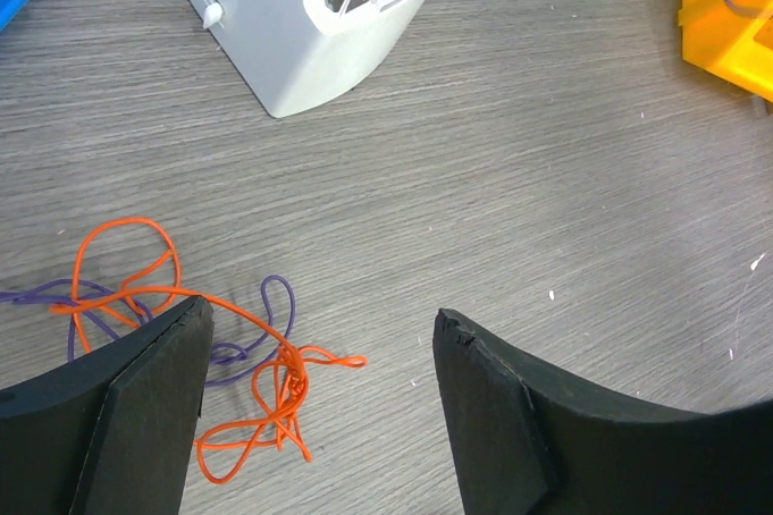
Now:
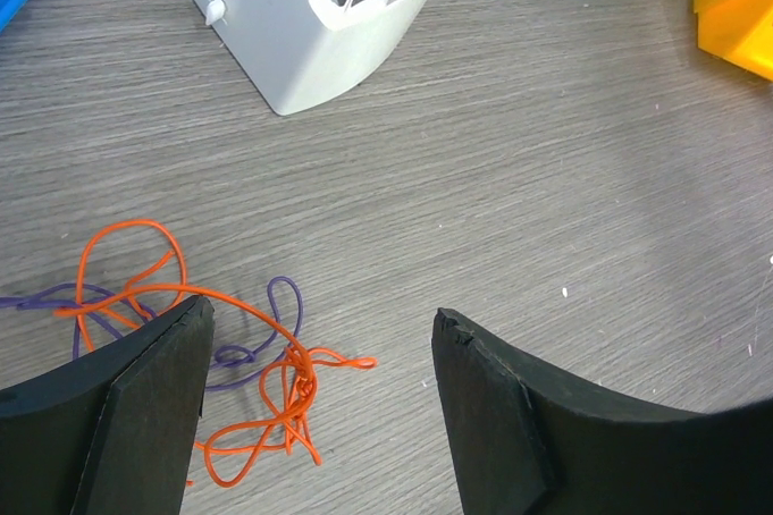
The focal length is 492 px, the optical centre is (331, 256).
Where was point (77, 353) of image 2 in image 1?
[72, 348]
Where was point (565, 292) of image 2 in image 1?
[552, 295]
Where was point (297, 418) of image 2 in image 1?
[289, 416]
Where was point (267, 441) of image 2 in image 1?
[259, 438]
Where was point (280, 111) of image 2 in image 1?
[275, 114]
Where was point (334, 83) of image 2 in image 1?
[328, 87]
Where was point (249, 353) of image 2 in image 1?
[241, 350]
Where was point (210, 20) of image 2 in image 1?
[207, 24]
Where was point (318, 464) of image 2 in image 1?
[308, 461]
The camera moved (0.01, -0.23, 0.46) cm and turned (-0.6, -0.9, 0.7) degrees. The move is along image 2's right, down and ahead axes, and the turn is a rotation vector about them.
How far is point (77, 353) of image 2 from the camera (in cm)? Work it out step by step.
In image 1: (72, 348)
Lens distortion: small
Corrected for the turn = (72, 348) rotated by (0.6, 0.9, -0.7) degrees = (83, 345)
Shift in y = 345 − 353 = -8 px, too small to triangulate
Depth ≈ 19.7 cm
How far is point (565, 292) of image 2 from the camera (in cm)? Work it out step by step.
In image 1: (552, 295)
Lens distortion: small
Corrected for the turn = (552, 295) rotated by (0.6, 0.9, -0.7) degrees = (562, 287)
Shift in y = 287 − 292 = -5 px, too small to triangulate
Depth ≈ 30.0 cm
